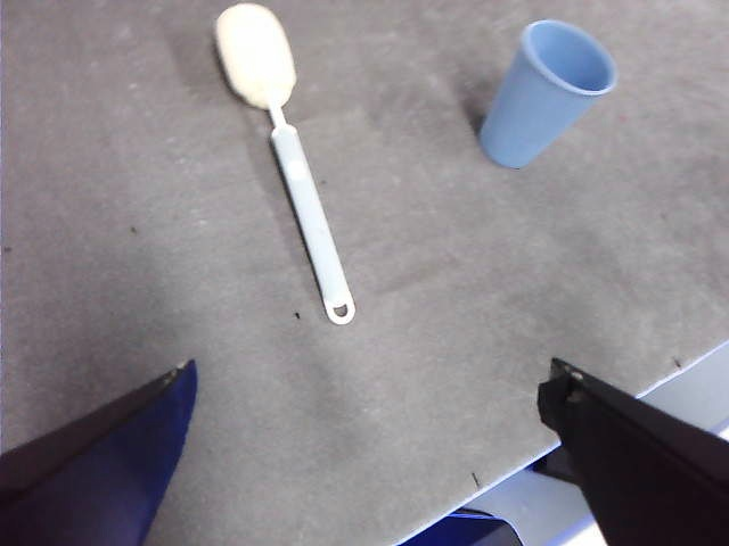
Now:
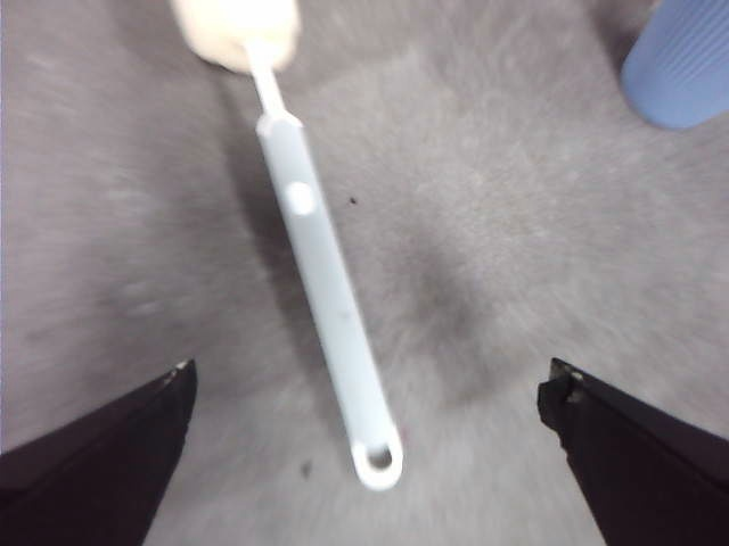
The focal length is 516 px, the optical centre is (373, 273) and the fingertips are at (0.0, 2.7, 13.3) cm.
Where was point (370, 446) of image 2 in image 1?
[336, 304]
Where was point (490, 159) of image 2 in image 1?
[403, 170]
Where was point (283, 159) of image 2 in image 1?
[286, 149]
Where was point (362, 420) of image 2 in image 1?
[331, 290]
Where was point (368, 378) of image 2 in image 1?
[335, 268]
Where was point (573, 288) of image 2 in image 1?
[451, 241]
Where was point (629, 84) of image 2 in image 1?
[483, 141]
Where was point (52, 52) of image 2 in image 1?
[140, 80]
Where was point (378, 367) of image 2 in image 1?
[341, 264]
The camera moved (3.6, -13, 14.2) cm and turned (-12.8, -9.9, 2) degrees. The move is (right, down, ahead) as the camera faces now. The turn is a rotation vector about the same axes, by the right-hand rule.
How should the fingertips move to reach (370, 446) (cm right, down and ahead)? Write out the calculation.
In image 1: (336, 304)
Lens distortion: small
With the camera's turn undone = (336, 304) rotated by (12.8, 9.9, -2) degrees = (425, 187)
Shift in y = 187 - 446 = -259 px
Pixels from centre = 187 - 273 = -86 px
Depth = (focal length × move down - pixels from centre × move ahead) / shift = (516 × (-13) - (-86) × 14.2) / (-259) = (-6708 - (-1221.2)) / (-259) = -5486.8 / (-259) = 21.2 cm
Right of the camera = (x - centre x) × depth / focal length = (370 - 373) × 21.2 / 516 = -0.1 cm
Down from the camera = (y - centre y) × depth / focal length = (446 - 273) × 21.2 / 516 = 7.1 cm
From the fingertips = (right, down, depth) - fingertips = (-0.1, 7.1, 21.2) - (0.0, 2.7, 13.3) = (-0.1, 4.4, 7.9) cm
Between the fingers? no
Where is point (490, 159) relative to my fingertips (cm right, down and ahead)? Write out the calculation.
In image 1: (403, 170)
Lens distortion: small
With the camera's turn undone = (403, 170) rotated by (12.8, 9.9, -2) degrees = (494, 35)
Shift in y = 35 - 159 = -124 px
Pixels from centre = 35 - 273 = -238 px
Depth = (focal length × move down - pixels from centre × move ahead) / shift = (516 × (-13) - (-238) × 14.2) / (-124) = (-6708 - (-3379.6)) / (-124) = -3328.4 / (-124) = 26.8 cm
Right of the camera = (x - centre x) × depth / focal length = (490 - 373) × 26.8 / 516 = 6.1 cm
Down from the camera = (y - centre y) × depth / focal length = (159 - 273) × 26.8 / 516 = -5.9 cm
From the fingertips = (right, down, depth) - fingertips = (6.1, -5.9, 26.8) - (0.0, 2.7, 13.3) = (6.1, -8.6, 13.5) cm
Between the fingers? no
